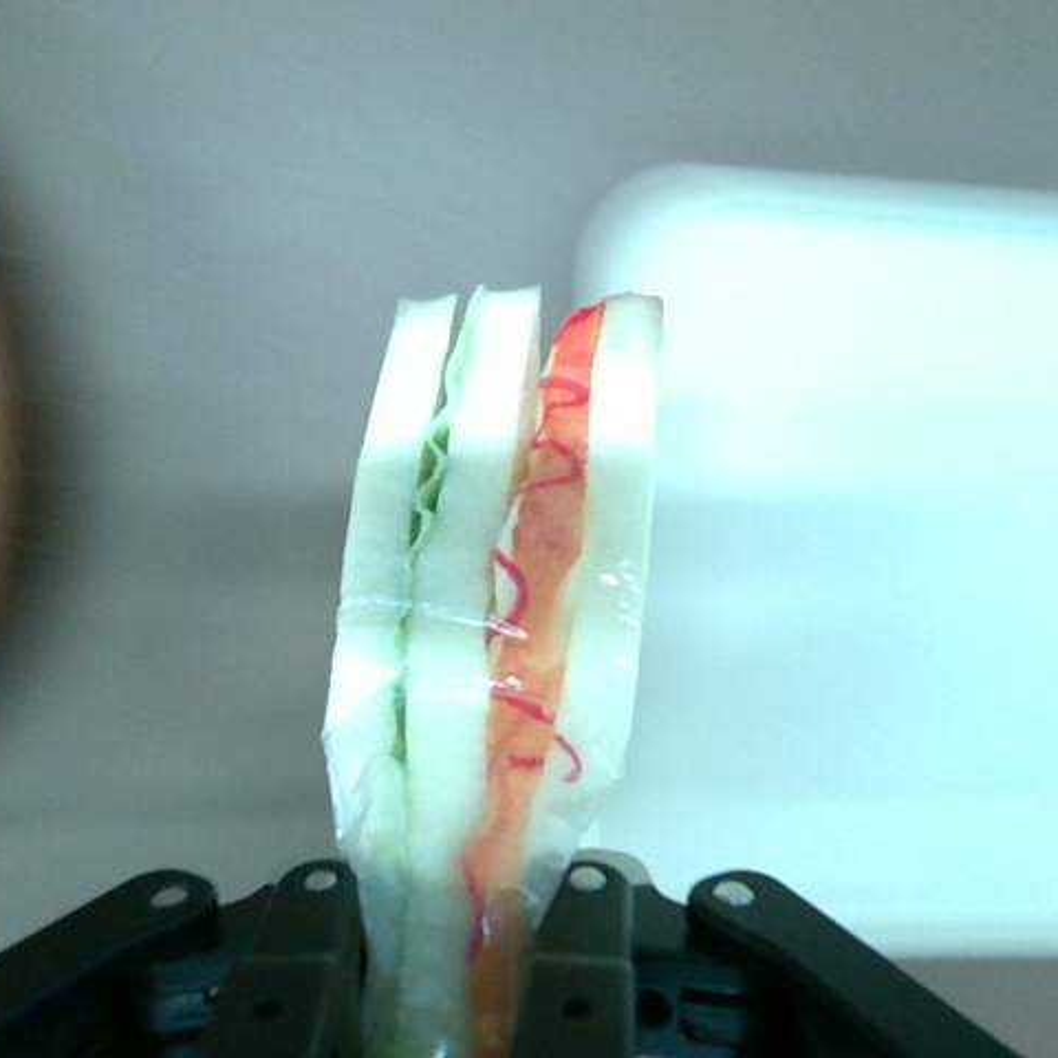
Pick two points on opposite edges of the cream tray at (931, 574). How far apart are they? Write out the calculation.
Actual size ≈ 27.5 cm
Edge pixels: (908, 184), (908, 955)
Apparent size = 955 - 184 = 771 px
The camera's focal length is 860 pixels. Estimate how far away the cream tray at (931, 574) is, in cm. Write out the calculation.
Distance = focal length · actual size / apparent size = 860 · 27.5 / 771 = 30.7 cm
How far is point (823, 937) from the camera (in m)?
0.103
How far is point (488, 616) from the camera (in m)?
0.133
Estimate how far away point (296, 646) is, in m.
0.280
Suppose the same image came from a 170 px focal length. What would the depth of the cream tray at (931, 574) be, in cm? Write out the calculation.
Distance = focal length · actual size / apparent size = 170 · 27.5 / 771 = 6.1 cm
